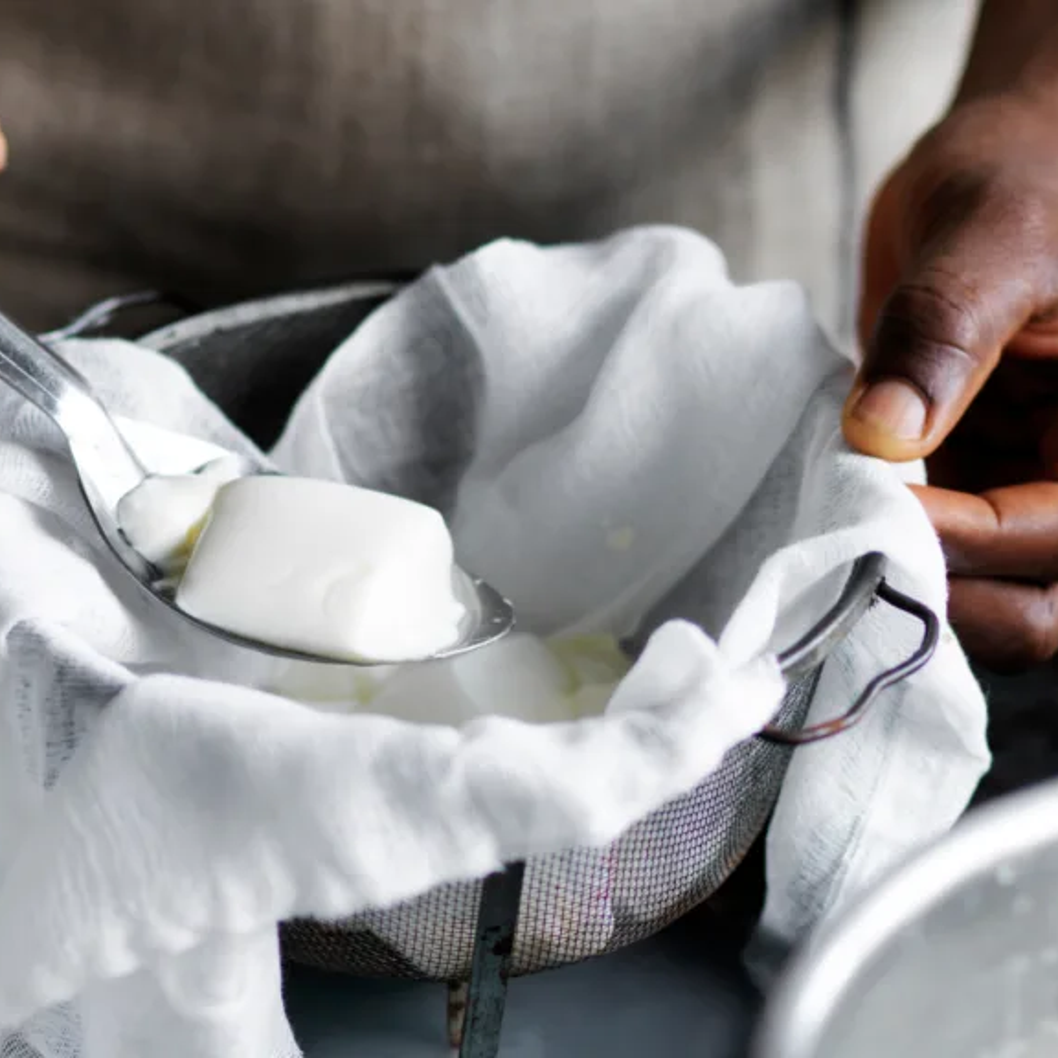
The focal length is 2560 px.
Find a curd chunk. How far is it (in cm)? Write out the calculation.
Location: (326, 572)
Endpoints: (193, 548), (454, 594)
Apparent span = √((454 − 193)² + (594 − 548)²) = 265 px
Real span ≈ 5.2 cm
Depth = focal length × real span / apparent span = 2560 × 5.2 / 265 = 50.2 cm
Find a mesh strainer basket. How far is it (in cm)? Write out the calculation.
Location: (526, 891)
Endpoints: (157, 296), (660, 928)
Apparent span = √((660 − 157)² + (928 − 296)²) = 808 px
Real span ≈ 14.8 cm
Depth = focal length × real span / apparent span = 2560 × 14.8 / 808 = 46.9 cm
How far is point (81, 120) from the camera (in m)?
0.708
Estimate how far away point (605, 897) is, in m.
0.462
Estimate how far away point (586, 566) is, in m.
0.596
